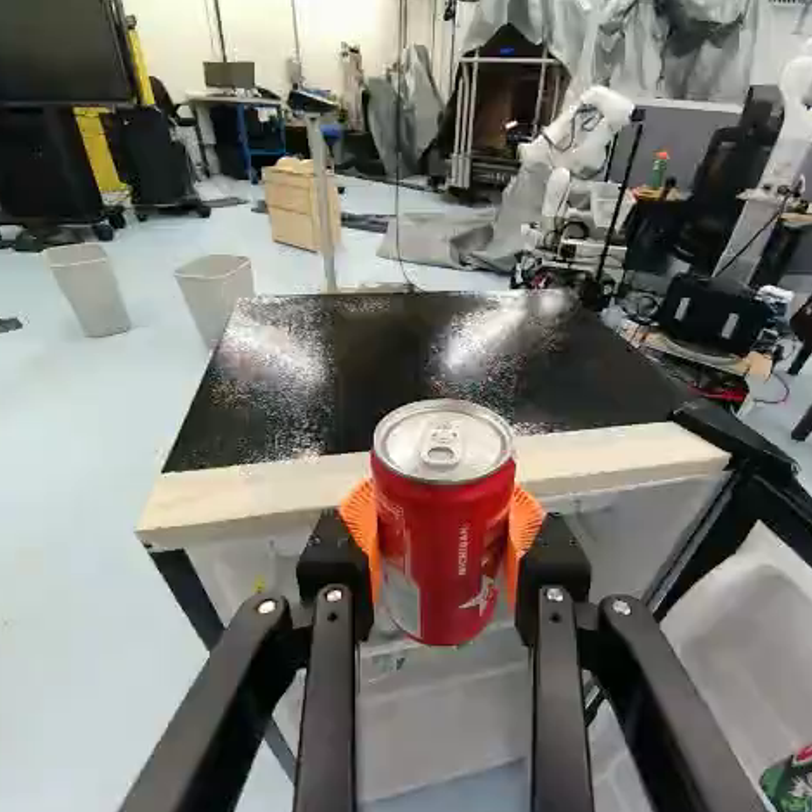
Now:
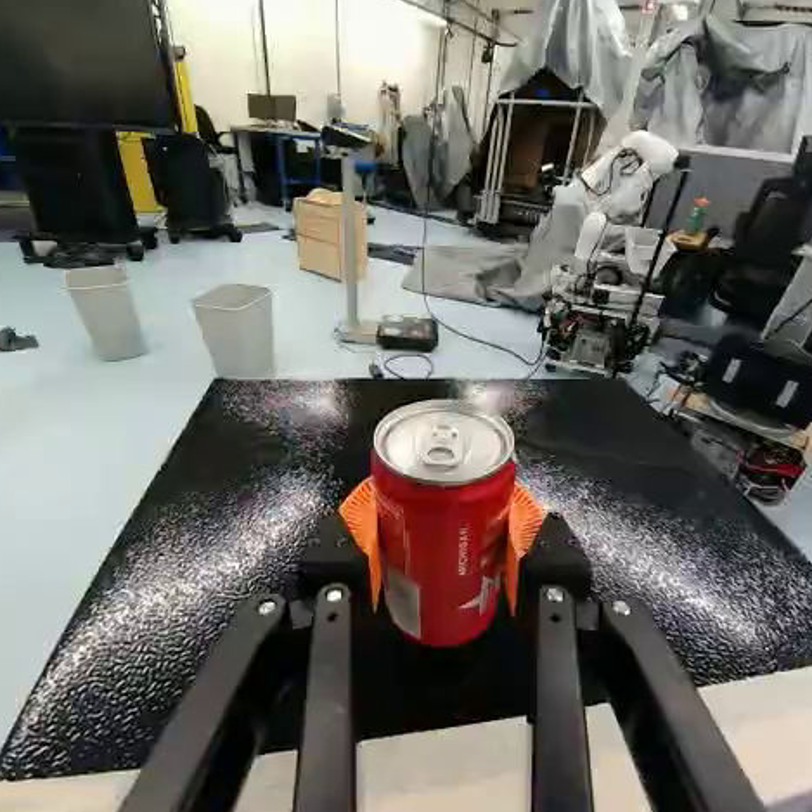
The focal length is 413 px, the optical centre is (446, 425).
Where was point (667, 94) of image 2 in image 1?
[627, 48]
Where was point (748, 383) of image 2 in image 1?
[697, 319]
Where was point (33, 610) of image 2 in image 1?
[65, 553]
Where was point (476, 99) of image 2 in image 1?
[441, 59]
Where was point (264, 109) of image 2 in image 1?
[221, 78]
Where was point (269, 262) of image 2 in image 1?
[241, 236]
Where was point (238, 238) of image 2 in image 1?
[206, 213]
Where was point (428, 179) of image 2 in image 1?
[396, 144]
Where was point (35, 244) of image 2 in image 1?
[1, 230]
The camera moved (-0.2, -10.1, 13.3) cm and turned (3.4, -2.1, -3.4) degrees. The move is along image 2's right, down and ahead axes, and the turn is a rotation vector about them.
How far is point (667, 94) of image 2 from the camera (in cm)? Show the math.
Match in image 1: (627, 48)
Lens distortion: too large to triangulate
Estimated depth ≈ 272.4 cm
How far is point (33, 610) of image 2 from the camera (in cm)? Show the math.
Match in image 1: (65, 553)
Lens distortion: too large to triangulate
Estimated depth ≈ 98.6 cm
